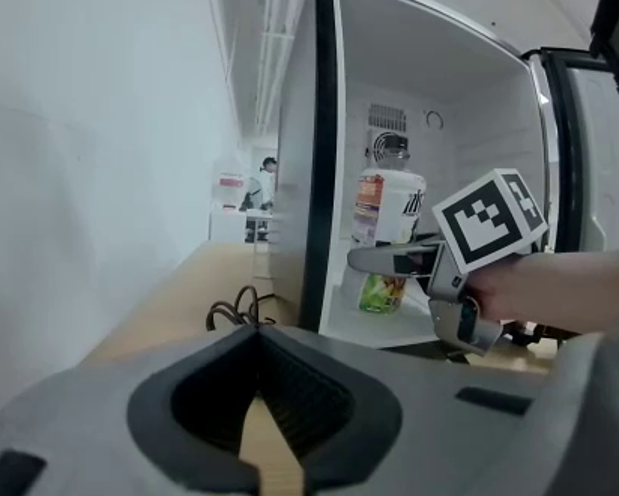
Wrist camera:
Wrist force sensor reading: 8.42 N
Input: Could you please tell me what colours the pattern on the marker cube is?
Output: Black and white
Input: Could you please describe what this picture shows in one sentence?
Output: A hand-held gripper with a black-and-white marker cube on it is reaching into an open, fridge-like white compartment around a labelled bottle, with another gripper's jaws in the foreground and a person in the background.
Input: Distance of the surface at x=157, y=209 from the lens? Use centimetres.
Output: From the lens, the surface at x=157, y=209 is about 64.6 cm away.
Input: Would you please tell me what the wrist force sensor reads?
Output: 8.42 N
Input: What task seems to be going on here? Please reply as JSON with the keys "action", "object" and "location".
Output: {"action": "grasping or placing", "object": "labelled bottle", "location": "open fridge-like compartment"}
